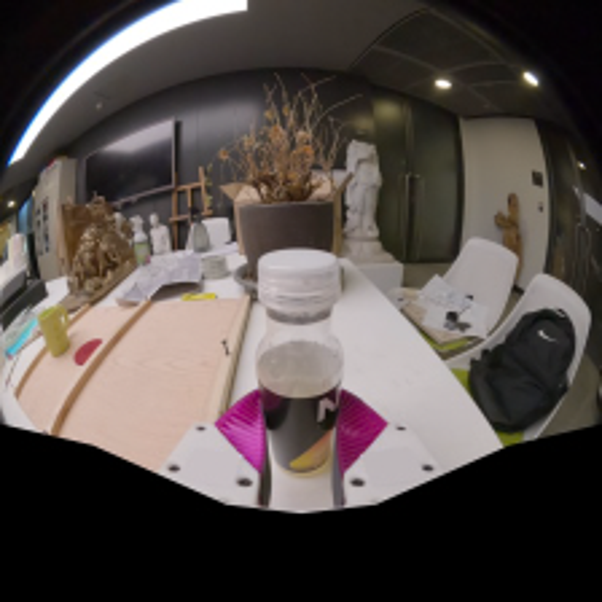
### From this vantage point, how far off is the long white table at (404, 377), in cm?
28.0 centimeters.

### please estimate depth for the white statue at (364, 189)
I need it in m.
2.005 meters.

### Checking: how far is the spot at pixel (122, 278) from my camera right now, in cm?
71.4 centimeters.

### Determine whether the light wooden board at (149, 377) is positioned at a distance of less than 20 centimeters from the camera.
No.

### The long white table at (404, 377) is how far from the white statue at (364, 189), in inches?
83.5 inches.

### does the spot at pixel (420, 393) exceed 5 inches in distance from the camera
Yes.

